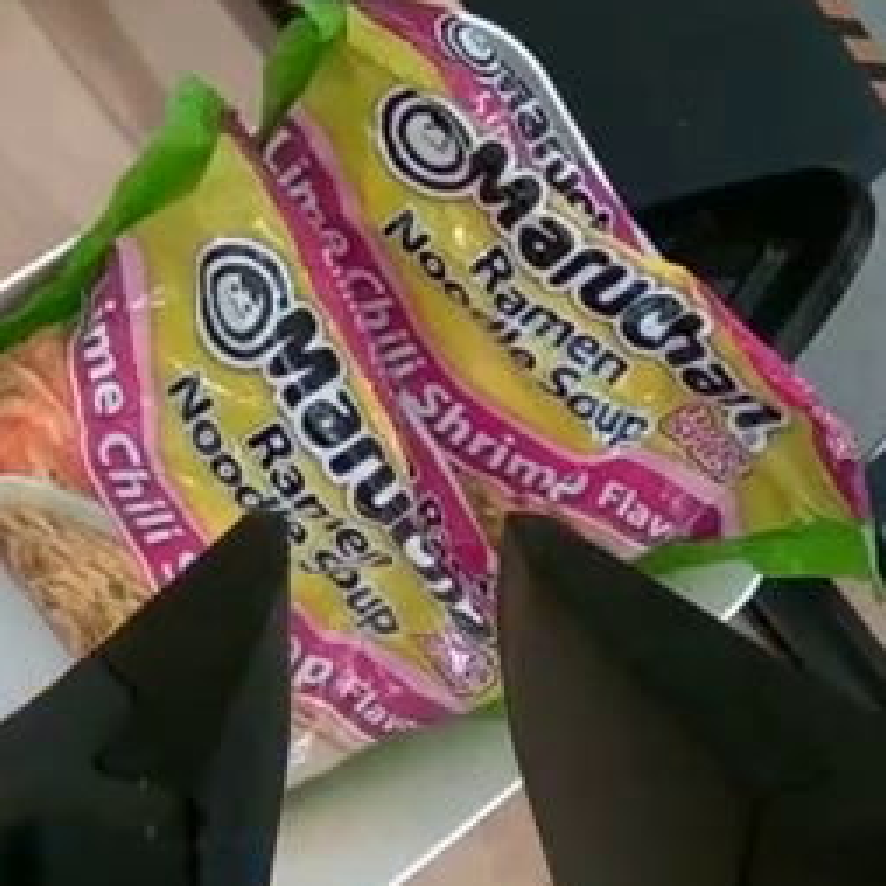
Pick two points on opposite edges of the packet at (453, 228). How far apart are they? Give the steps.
Real size ≈ 13.5 cm
Edges: (287, 33), (733, 559)
Apparent size = √((733 - 287)² + (559 - 33)²) = 690 px
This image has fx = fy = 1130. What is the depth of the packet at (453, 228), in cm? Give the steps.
Depth = focal length × real size / apparent size = 1130 × 13.5 / 690 = 22.1 cm
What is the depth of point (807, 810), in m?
0.056
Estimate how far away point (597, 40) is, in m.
1.186
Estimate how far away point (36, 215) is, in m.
0.283
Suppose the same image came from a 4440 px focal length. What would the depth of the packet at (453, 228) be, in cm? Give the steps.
Depth = focal length × real size / apparent size = 4440 × 13.5 / 690 = 86.9 cm
